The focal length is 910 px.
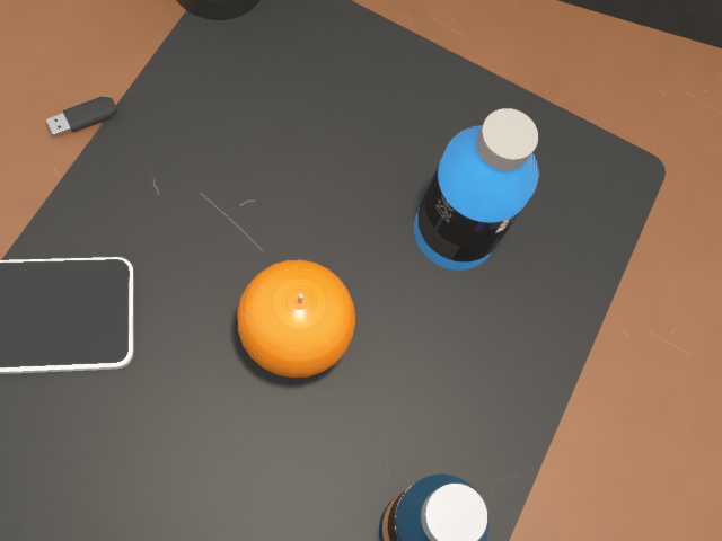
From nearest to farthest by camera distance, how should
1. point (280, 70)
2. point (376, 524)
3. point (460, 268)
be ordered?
1. point (376, 524)
2. point (460, 268)
3. point (280, 70)

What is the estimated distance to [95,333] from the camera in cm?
53.3

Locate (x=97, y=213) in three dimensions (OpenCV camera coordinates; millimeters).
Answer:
(-165, -36, 568)

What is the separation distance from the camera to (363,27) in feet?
2.103

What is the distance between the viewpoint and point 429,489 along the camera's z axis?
1.488 ft

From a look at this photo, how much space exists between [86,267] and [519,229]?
0.277 meters

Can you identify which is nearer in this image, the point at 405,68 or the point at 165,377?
the point at 165,377

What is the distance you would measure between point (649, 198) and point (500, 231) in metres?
0.148

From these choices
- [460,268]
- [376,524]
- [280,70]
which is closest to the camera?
[376,524]

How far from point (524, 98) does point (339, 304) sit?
230 millimetres

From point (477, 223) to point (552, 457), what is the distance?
153 mm

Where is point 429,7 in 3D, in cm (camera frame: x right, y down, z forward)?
(4.9, -19.0, 65.5)

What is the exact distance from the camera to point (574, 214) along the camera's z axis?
0.609 meters

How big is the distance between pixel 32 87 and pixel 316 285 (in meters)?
0.246

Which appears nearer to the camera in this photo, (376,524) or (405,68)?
(376,524)

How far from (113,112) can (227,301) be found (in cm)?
14.7

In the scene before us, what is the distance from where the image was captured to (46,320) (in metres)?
0.532

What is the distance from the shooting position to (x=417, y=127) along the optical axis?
2.027ft

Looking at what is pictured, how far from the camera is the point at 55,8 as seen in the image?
616mm

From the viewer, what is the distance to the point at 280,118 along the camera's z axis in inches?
23.91

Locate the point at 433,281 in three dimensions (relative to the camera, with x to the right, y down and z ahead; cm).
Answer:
(4.7, 0.7, 58.0)

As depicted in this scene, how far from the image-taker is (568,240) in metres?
0.602

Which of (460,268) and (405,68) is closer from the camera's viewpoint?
(460,268)
